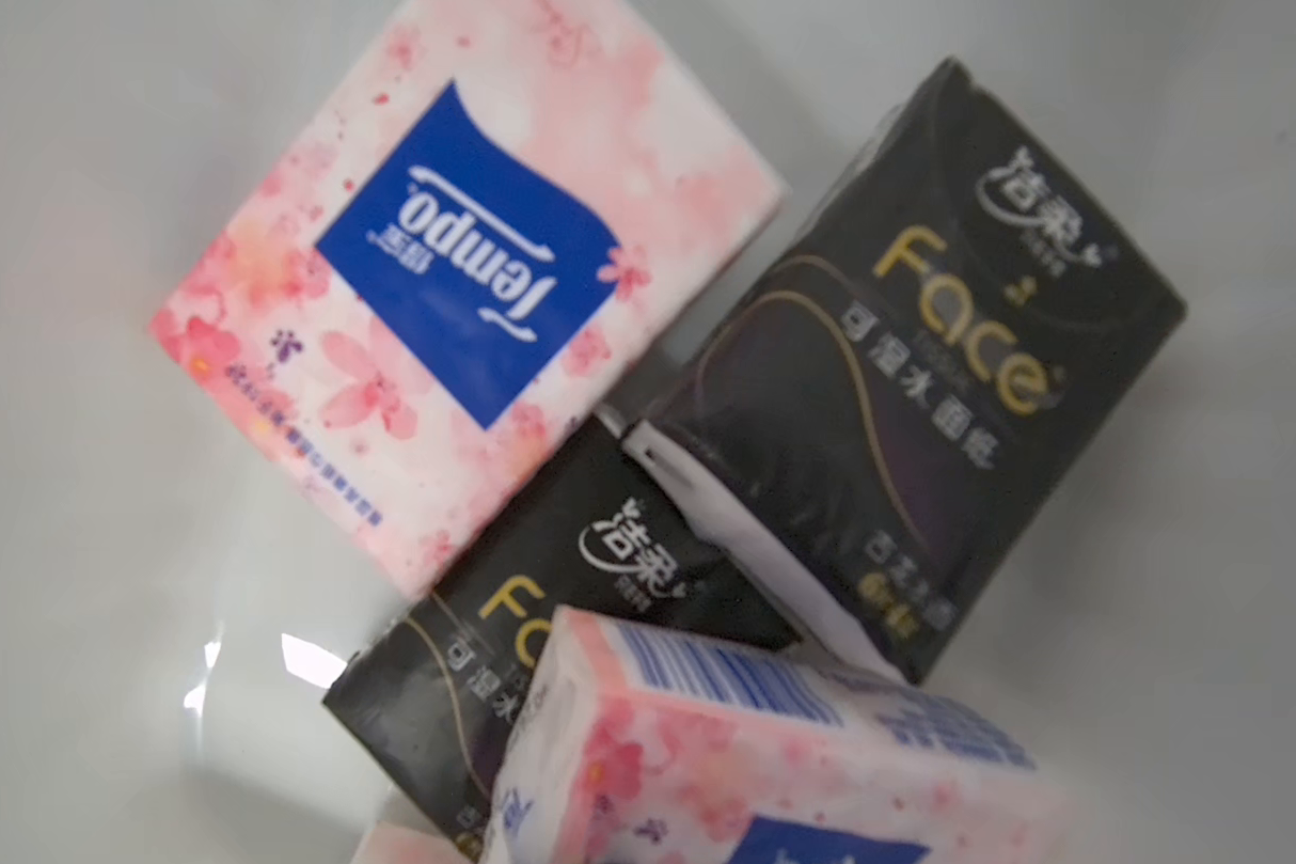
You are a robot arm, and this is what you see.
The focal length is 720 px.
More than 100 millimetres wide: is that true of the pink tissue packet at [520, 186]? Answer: No.
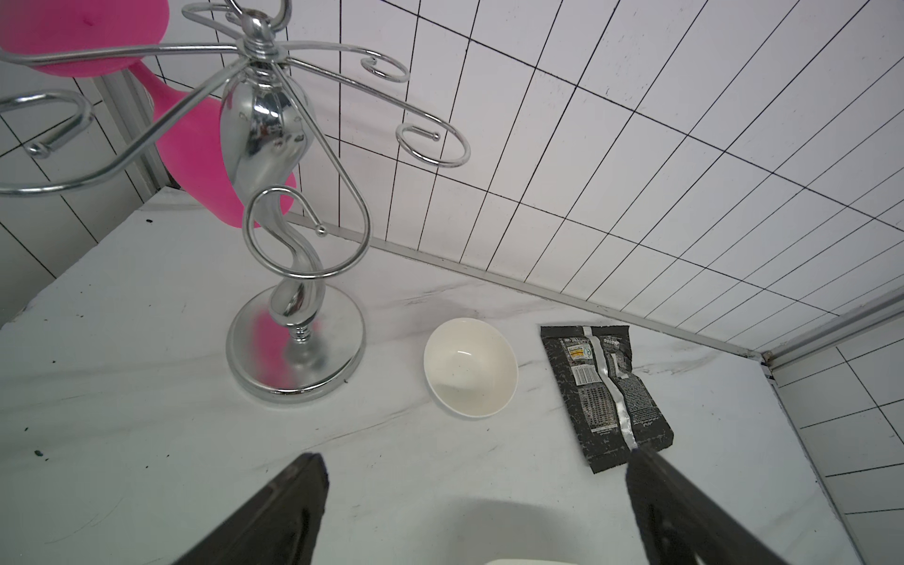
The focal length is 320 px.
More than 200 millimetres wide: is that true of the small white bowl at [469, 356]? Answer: No.
